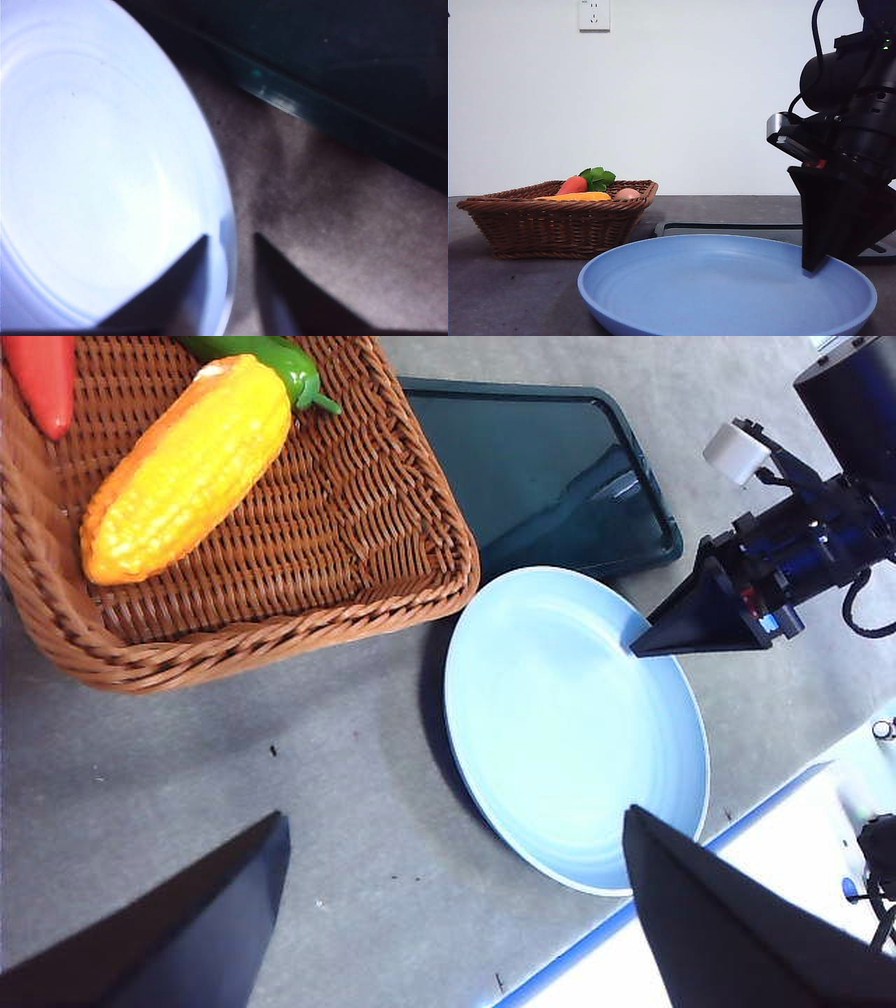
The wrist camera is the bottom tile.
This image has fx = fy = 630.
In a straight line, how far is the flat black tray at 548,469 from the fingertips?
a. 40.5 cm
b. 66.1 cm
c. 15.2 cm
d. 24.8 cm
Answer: a. 40.5 cm
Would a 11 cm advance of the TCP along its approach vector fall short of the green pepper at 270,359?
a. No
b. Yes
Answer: b. Yes
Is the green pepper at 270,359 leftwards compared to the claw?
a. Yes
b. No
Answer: a. Yes
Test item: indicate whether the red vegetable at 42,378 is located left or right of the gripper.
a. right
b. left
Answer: b. left
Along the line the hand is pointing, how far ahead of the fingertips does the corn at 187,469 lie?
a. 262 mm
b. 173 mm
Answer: b. 173 mm
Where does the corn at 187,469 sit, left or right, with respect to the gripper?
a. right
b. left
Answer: b. left
